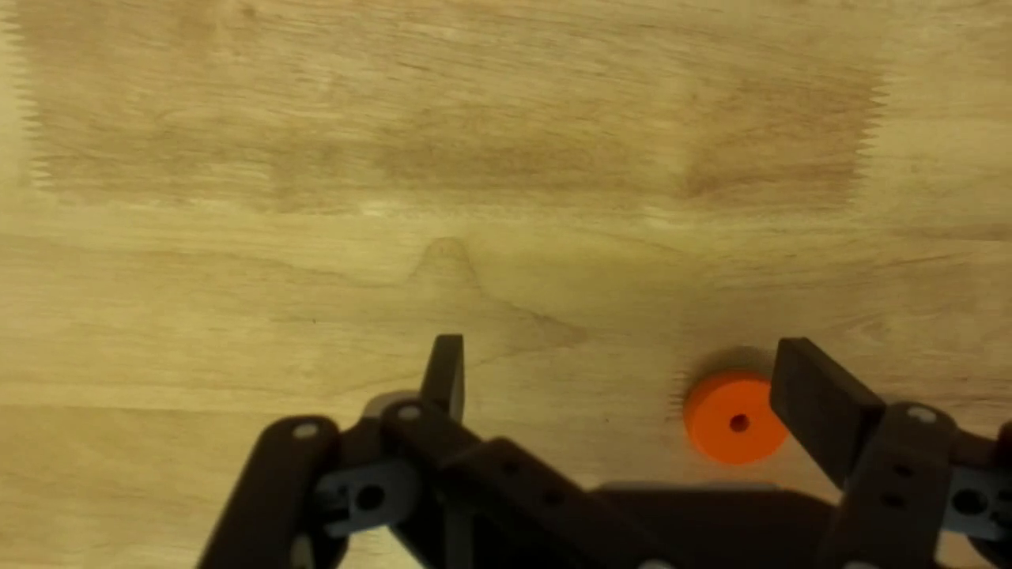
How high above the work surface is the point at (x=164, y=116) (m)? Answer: 0.000 m.
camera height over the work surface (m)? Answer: 0.192 m.
